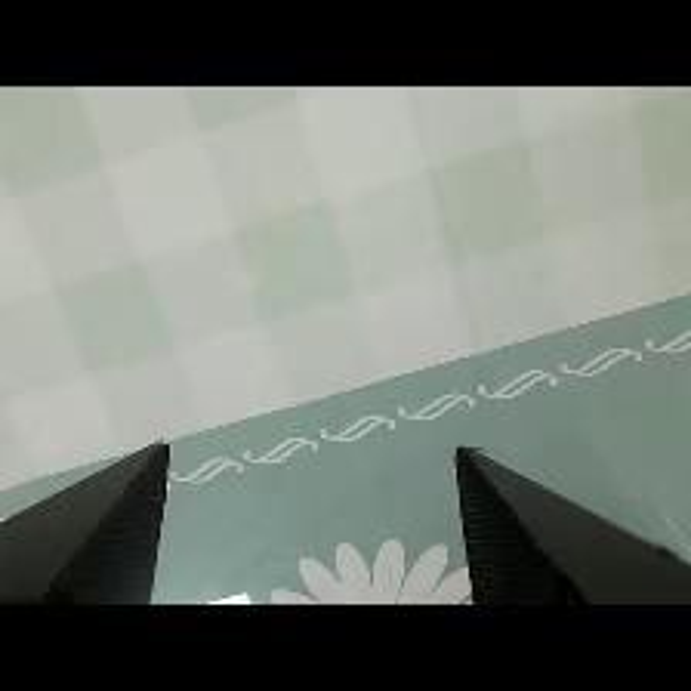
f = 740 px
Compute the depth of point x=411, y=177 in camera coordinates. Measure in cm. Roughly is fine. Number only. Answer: 29
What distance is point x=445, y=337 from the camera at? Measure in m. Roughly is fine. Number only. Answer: 0.31
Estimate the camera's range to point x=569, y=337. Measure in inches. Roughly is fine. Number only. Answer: 12
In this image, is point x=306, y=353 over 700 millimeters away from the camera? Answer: no
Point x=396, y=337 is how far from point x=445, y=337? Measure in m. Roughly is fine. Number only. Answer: 0.02
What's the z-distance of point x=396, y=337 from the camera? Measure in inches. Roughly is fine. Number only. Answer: 12
